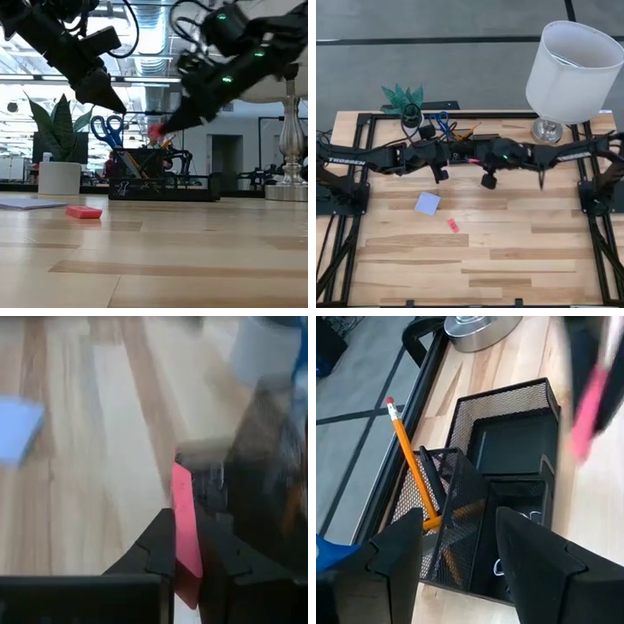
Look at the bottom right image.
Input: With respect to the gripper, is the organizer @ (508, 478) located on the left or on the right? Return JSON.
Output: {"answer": "right"}
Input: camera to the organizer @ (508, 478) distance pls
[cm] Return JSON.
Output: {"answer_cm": 24.3}
